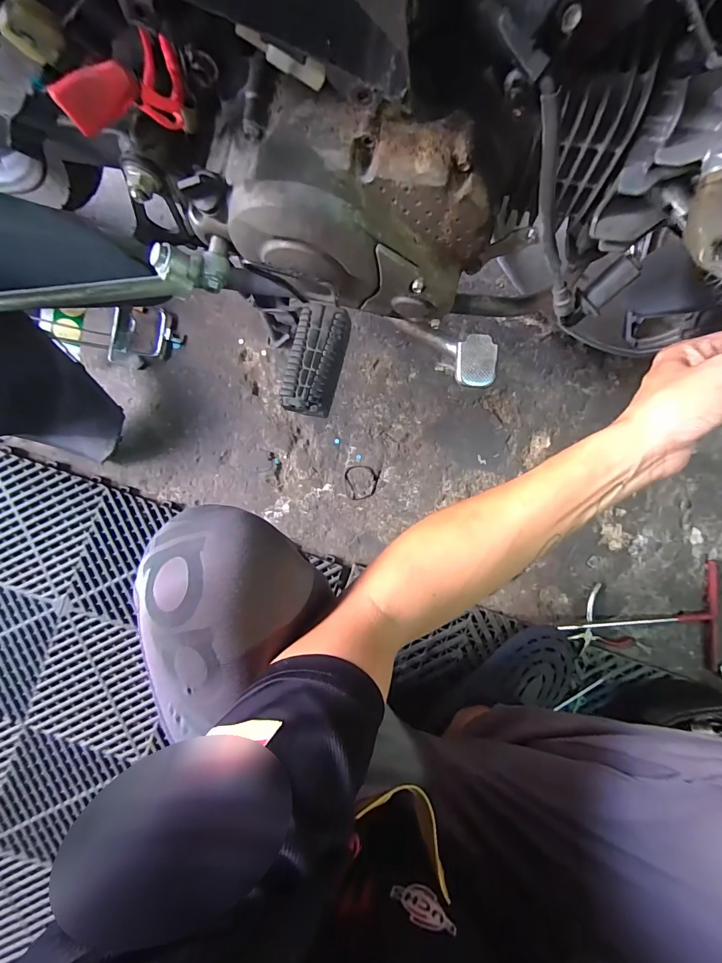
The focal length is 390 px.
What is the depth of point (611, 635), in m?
0.63
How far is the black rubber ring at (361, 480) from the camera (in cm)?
64.0
